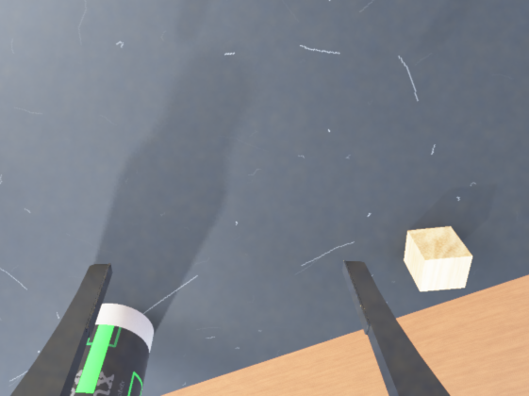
<question>Tell me whether point column 408, row 173 sits left of the fingers.
1: Yes
2: No</question>
<answer>2</answer>
<question>Looking at the image, is the cube situated on the gripper's left or right?
1: right
2: left</question>
<answer>1</answer>
<question>Please report the left/right offset of point column 341, row 273 from the gripper.
1: 6.7cm left
2: 6.7cm right</question>
<answer>2</answer>
<question>Would the gripper still be short of point column 341, row 273 after advancing 4cm in the direction it points?
1: Yes
2: No</question>
<answer>1</answer>
<question>Robot, how far forward along the approach axis is the cube from your fingertips?
1: 5.8cm
2: 3.1cm</question>
<answer>2</answer>
